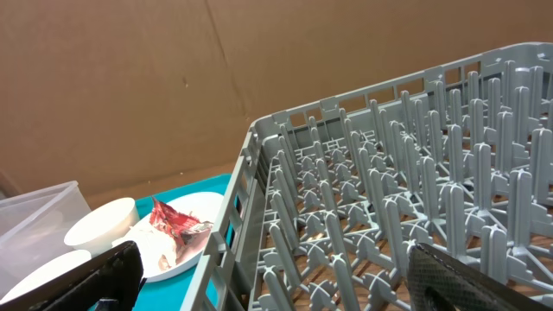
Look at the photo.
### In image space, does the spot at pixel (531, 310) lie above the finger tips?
Nope.

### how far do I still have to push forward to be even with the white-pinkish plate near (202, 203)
Looks like 33.9cm.

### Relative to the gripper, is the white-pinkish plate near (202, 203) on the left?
Yep

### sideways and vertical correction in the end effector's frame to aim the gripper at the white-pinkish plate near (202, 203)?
It's 12.7cm to the left and 21.2cm down in the gripper's frame.

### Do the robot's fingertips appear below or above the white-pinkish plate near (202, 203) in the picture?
The robot's fingertips appear below the white-pinkish plate near (202, 203) in the picture.

